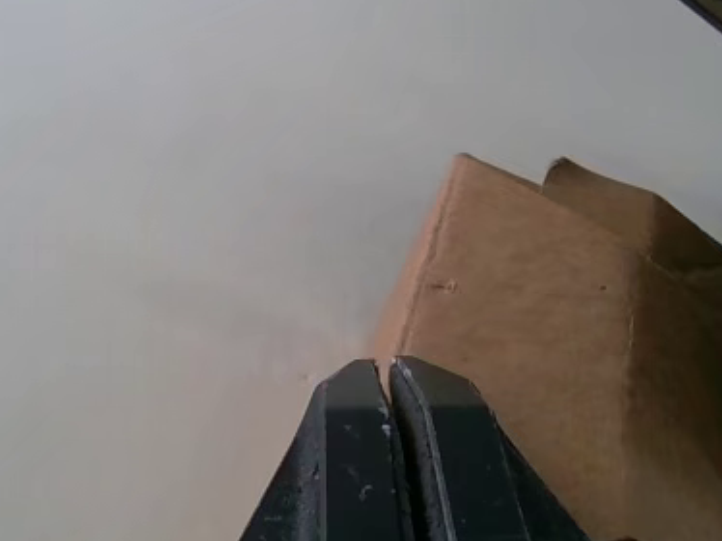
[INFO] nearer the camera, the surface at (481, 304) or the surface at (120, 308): surface at (481, 304)
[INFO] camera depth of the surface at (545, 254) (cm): 13
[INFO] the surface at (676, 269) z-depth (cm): 14
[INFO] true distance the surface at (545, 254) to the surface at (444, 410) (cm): 6
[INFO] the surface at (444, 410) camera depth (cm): 7
